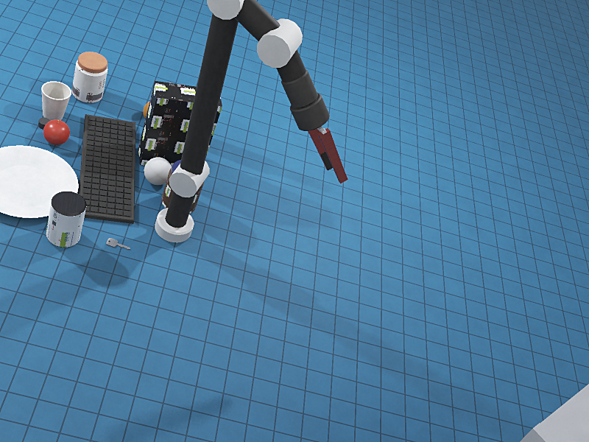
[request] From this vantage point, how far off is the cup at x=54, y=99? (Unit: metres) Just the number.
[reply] 2.03
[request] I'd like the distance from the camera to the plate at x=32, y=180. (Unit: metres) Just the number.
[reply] 1.93
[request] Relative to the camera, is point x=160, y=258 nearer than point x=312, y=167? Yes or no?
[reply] yes
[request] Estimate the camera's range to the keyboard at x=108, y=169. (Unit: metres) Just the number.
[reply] 2.02
